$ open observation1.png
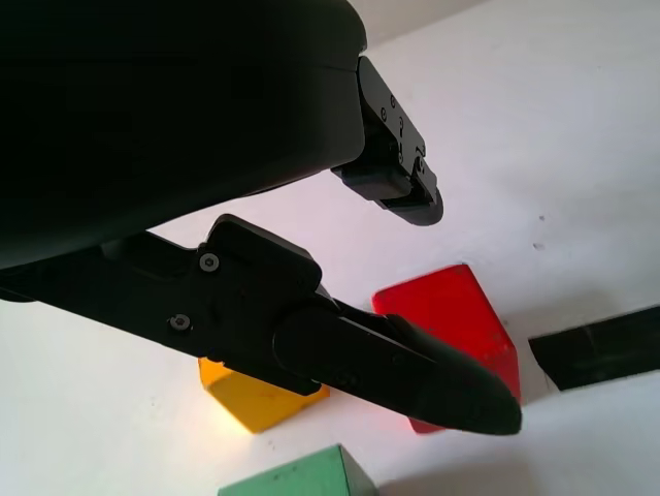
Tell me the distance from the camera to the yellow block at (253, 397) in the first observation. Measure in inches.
8.0 inches.
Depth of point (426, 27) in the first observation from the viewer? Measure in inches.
20.7 inches.
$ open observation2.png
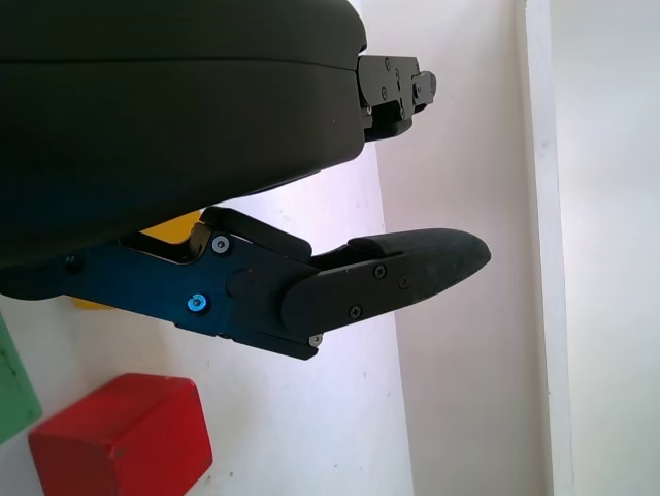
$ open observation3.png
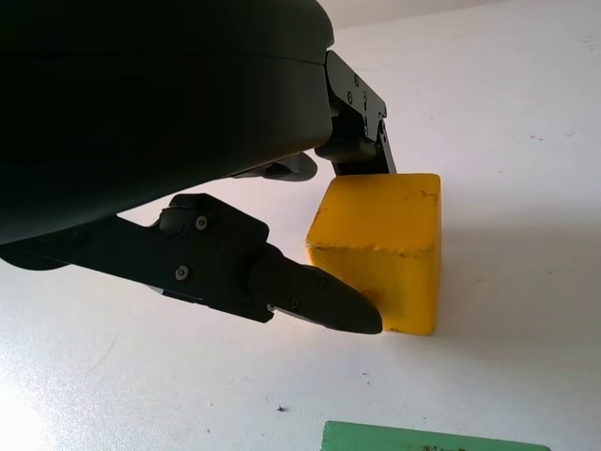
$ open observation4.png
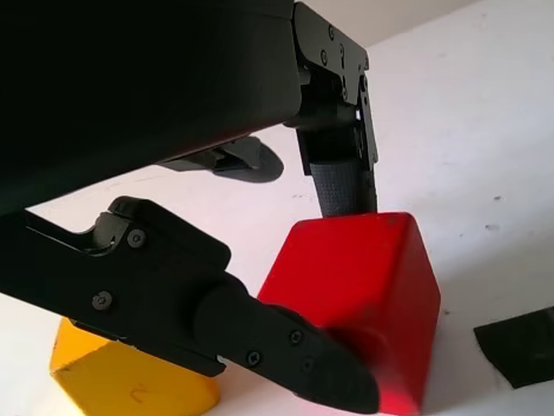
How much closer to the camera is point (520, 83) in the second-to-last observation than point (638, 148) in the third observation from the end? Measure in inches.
8.1 inches.
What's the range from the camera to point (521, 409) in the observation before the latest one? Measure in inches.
5.5 inches.
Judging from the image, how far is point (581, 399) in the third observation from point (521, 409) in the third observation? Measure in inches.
0.8 inches.
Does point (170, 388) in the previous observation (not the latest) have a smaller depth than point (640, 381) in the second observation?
Yes.
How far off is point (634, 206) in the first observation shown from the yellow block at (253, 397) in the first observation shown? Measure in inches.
9.7 inches.
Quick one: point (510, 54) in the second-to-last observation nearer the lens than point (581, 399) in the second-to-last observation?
No.
